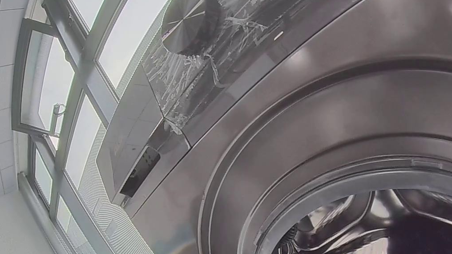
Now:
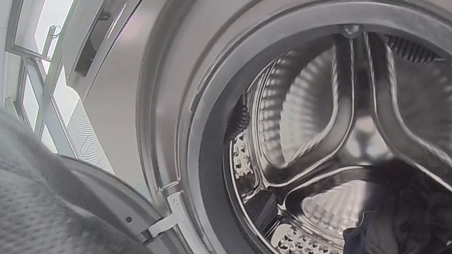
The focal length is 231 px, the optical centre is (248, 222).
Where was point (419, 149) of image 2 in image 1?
[434, 202]
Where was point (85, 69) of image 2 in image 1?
[131, 191]
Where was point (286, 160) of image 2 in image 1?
[314, 227]
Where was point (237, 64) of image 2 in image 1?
[297, 214]
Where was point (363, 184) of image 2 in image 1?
[388, 239]
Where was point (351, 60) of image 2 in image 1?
hidden
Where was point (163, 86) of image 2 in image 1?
[223, 220]
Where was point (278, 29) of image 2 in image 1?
[332, 190]
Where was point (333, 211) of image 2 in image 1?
out of view
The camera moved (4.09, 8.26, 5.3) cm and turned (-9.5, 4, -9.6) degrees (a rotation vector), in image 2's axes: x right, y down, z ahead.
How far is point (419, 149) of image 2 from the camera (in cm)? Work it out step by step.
In image 1: (434, 202)
Lens distortion: too large to triangulate
Depth ≈ 32.6 cm
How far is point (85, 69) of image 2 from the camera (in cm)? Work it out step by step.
In image 1: (131, 191)
Lens distortion: too large to triangulate
Depth ≈ 23.5 cm
